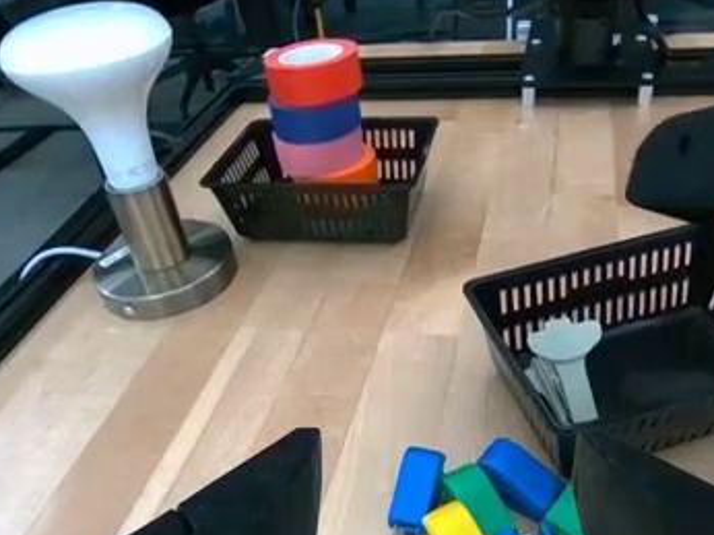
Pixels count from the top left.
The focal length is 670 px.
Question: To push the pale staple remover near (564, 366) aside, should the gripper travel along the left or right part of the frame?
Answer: right

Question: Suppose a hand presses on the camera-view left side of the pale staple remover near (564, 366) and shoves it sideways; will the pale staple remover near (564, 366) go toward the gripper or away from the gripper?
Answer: away from the gripper

